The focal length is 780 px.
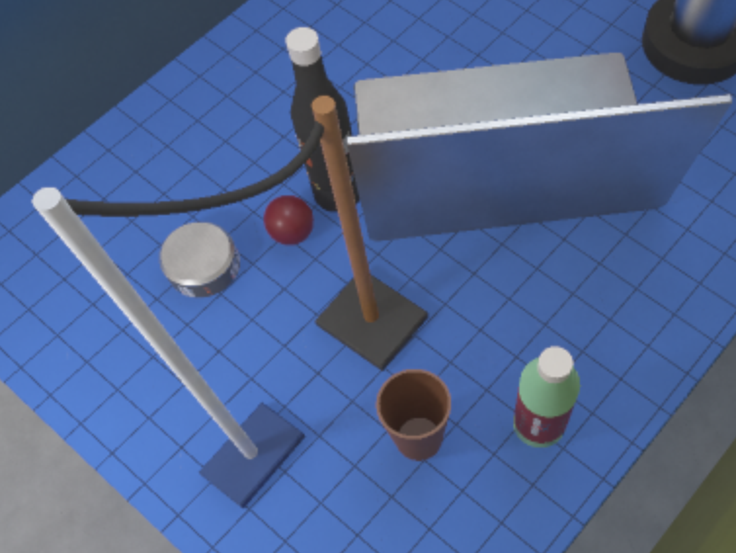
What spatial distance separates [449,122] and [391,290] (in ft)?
0.817

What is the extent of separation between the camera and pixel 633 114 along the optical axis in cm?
71.8

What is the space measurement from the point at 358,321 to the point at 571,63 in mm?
452

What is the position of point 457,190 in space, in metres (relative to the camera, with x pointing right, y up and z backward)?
(0.095, 0.089, -0.832)

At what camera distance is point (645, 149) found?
78.1 centimetres

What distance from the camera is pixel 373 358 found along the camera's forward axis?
2.773 ft

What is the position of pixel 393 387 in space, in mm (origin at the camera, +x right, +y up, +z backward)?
(25, -107, -749)

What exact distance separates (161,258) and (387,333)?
0.270m

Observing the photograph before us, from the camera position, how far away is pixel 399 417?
795 millimetres

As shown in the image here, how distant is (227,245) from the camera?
91.6cm

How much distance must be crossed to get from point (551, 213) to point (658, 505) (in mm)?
823

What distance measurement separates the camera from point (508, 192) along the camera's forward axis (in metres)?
0.846

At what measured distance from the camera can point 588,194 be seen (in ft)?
2.847

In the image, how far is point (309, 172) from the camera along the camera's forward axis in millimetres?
922

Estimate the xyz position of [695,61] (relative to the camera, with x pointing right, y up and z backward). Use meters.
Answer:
(0.410, 0.266, -0.985)

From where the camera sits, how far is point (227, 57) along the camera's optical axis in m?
1.111
